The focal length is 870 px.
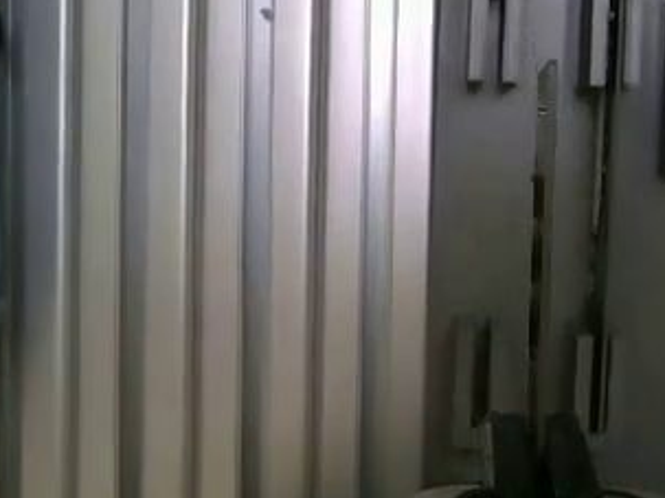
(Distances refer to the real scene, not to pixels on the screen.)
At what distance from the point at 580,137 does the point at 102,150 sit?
15.6 centimetres

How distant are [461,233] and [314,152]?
0.056 m

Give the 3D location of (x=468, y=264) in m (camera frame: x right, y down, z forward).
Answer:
(0.044, 0.005, 0.278)

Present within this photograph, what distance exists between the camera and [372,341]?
293 millimetres

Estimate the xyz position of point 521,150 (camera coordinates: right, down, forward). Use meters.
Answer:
(0.061, -0.032, 0.271)

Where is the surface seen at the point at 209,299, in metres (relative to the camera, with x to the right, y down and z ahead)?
(-0.039, 0.016, 0.296)

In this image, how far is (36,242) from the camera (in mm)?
301

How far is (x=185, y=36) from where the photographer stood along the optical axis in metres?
0.288

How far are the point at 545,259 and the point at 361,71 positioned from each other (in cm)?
8.6

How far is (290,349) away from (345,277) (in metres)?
0.030

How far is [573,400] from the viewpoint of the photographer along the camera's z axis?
26.5 centimetres

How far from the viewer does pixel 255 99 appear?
29.0 centimetres

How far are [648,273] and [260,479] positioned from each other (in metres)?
0.146

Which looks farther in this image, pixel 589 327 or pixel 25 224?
pixel 25 224

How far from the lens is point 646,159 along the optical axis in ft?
0.872

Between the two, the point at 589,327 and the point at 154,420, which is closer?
the point at 589,327

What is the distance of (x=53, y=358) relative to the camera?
304mm

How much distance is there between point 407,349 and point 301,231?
52 millimetres

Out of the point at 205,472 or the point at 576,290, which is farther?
the point at 205,472

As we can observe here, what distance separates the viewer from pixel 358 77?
11.16 inches

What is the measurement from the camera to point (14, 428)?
309mm
